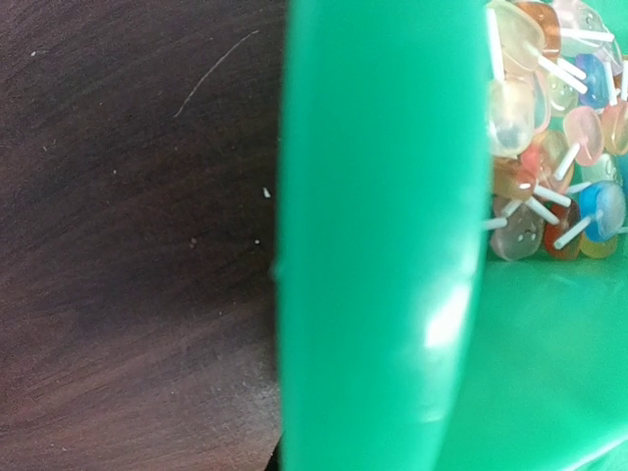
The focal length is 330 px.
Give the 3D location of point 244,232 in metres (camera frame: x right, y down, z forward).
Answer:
(-0.034, -0.006, 0.142)

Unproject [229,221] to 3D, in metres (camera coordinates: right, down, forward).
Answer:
(-0.041, -0.010, 0.140)

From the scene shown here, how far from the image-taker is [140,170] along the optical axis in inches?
5.09

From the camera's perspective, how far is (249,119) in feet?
0.444

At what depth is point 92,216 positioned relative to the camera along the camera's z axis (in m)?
0.127

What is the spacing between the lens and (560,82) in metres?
0.082

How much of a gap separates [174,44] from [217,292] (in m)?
0.118

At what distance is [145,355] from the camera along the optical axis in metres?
0.141

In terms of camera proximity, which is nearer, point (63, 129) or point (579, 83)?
point (579, 83)

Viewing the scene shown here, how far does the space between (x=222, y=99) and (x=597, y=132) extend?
0.154 m

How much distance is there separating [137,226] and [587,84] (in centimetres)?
19.2

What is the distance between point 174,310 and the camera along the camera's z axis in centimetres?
14.1

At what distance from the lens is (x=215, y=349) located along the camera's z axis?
0.147 m

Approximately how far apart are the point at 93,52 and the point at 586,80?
0.695ft

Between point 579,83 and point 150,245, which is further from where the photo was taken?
point 150,245

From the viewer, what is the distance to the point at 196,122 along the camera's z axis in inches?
5.16

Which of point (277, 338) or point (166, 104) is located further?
point (277, 338)

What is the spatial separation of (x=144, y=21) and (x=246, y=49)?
5.6 cm

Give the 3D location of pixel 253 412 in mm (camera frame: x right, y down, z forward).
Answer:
(-36, 87, 155)

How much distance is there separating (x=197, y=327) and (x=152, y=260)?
37 mm

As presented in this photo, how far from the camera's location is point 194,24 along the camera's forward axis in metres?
0.123
